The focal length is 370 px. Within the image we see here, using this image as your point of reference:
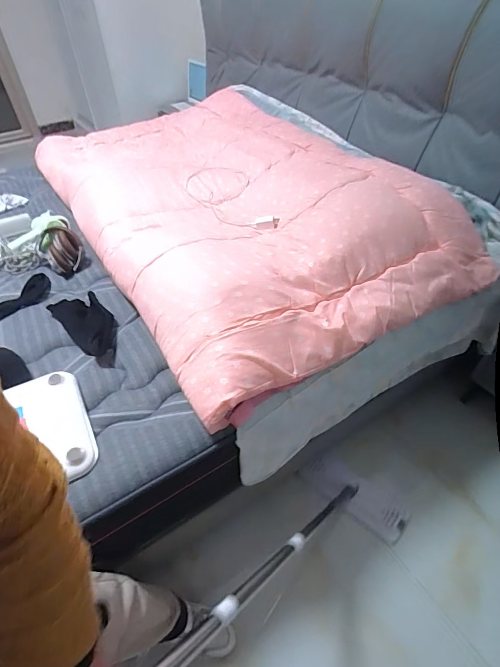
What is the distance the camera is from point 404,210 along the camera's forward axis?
0.92 meters

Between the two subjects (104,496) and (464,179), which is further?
(464,179)

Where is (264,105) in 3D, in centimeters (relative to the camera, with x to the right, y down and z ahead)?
(5.3, -88.3, 147.9)

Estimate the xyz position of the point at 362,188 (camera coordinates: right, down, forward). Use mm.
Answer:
(282, -366, 966)

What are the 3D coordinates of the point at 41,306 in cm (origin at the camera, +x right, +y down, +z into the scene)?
(-54.6, -7.0, 95.6)

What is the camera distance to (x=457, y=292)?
0.92 meters

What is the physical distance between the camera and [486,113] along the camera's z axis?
944 millimetres

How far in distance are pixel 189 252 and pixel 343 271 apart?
352 mm

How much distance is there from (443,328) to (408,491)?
21.15 inches

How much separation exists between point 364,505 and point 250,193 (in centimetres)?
97.2

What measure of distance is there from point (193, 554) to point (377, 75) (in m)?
1.46

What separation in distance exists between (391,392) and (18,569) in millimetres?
1269

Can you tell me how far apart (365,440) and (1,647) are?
3.781 ft

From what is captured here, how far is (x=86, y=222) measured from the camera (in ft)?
3.94

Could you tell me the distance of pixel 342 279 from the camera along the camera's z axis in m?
0.82

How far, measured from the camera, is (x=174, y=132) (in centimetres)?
162.8

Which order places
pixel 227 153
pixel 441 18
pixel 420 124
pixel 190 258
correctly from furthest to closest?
pixel 227 153 → pixel 420 124 → pixel 441 18 → pixel 190 258

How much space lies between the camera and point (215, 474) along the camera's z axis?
85.3 cm

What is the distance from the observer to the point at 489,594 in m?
0.95

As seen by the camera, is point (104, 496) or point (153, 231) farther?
point (153, 231)

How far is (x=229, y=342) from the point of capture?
704mm

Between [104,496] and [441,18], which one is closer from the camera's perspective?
[104,496]

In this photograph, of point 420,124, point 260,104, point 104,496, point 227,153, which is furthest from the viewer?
point 260,104
